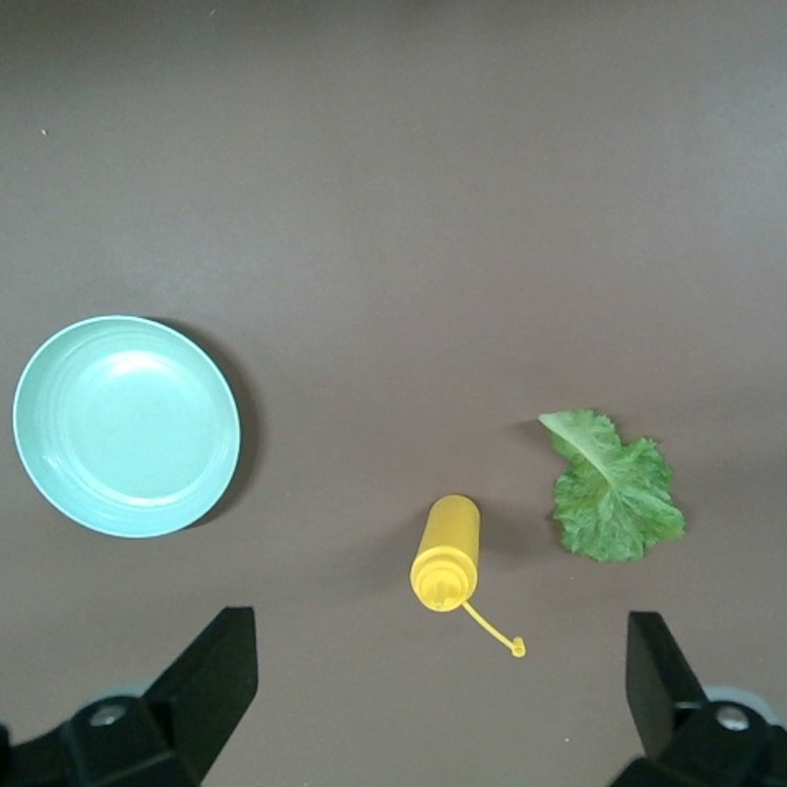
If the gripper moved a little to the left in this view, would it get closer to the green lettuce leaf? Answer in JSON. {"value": "no"}
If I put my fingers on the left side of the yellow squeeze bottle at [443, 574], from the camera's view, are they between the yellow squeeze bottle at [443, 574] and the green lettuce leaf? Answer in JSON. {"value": "no"}
